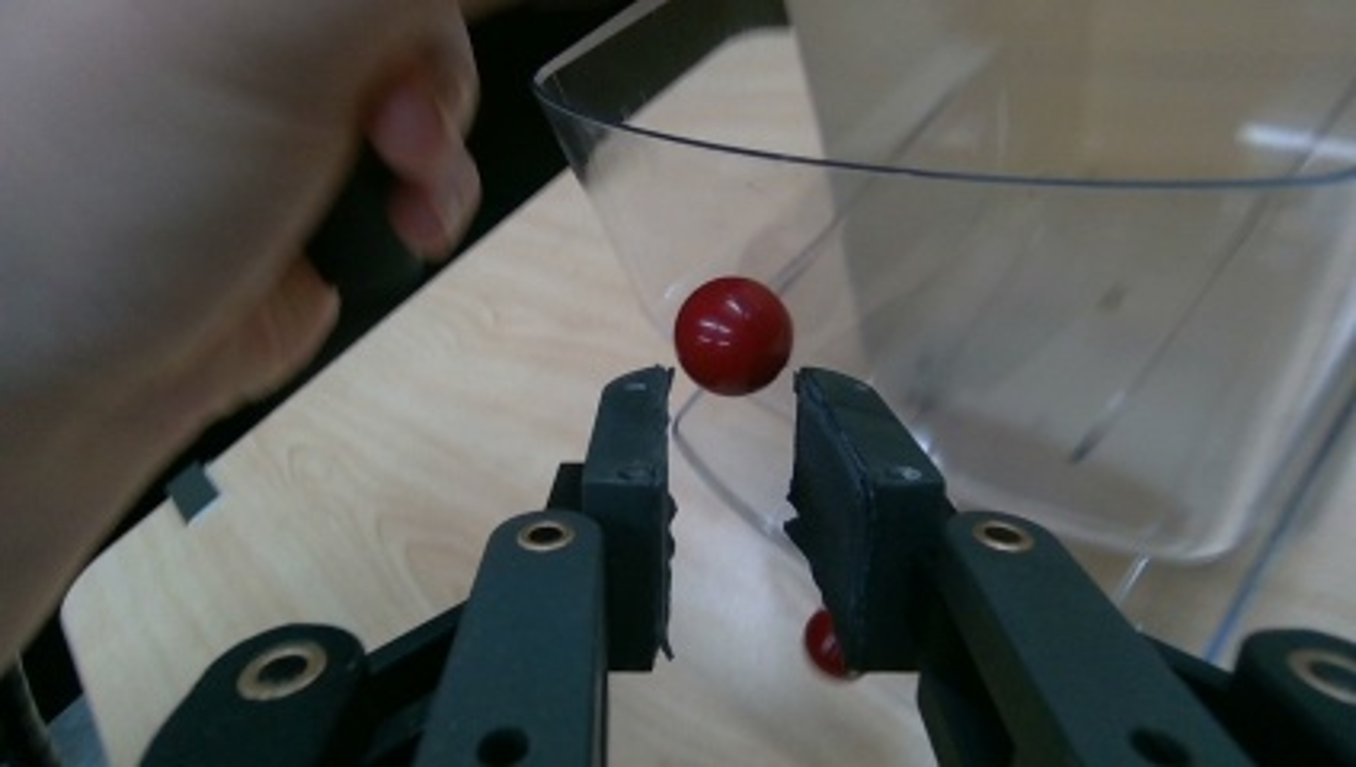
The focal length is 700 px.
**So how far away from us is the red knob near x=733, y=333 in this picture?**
The red knob near x=733, y=333 sits about 4 inches away.

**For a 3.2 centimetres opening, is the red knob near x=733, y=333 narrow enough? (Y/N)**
Y.

